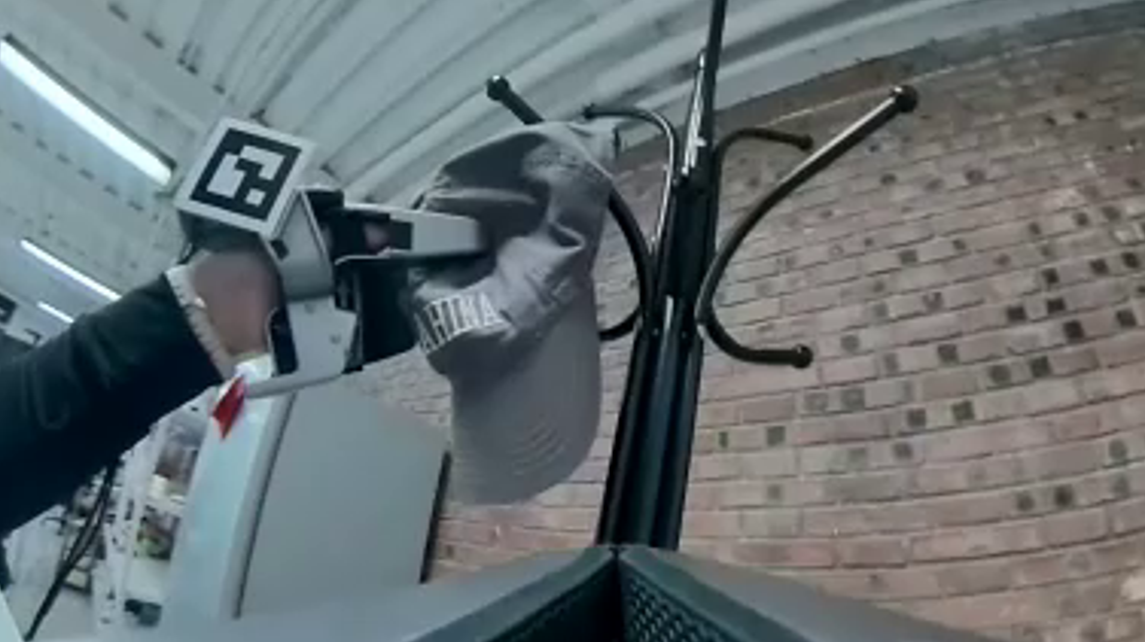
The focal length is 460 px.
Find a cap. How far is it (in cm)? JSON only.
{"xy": [503, 324], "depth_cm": 26.6}
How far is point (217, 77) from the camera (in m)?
1.68
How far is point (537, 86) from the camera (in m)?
1.41
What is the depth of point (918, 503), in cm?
69.6
